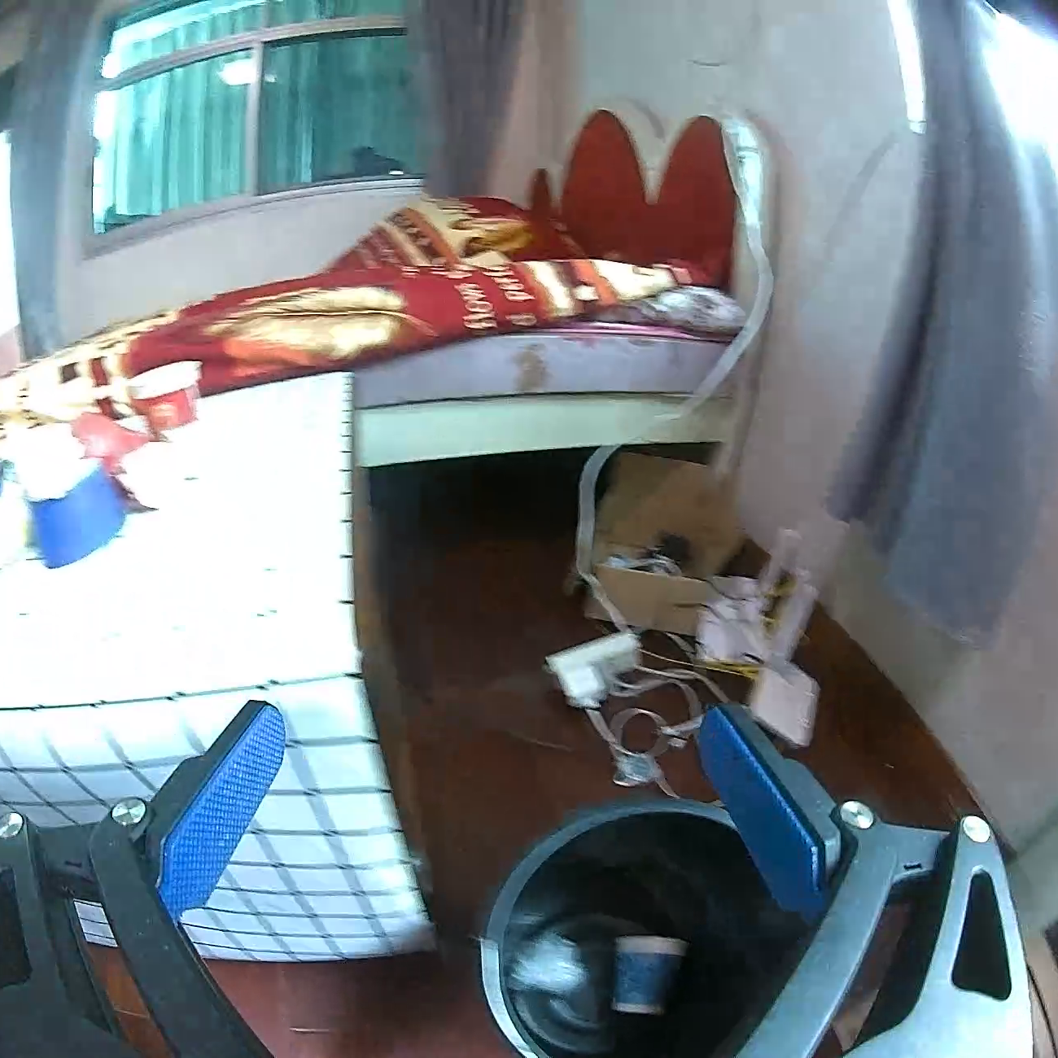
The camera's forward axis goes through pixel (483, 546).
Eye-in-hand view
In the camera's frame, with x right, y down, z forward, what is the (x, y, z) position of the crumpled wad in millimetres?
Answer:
(60, 388, 370)
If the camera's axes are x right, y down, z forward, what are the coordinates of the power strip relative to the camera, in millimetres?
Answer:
(147, 151, 713)
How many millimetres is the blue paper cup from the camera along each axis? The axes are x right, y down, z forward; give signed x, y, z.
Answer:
(149, 401, 346)
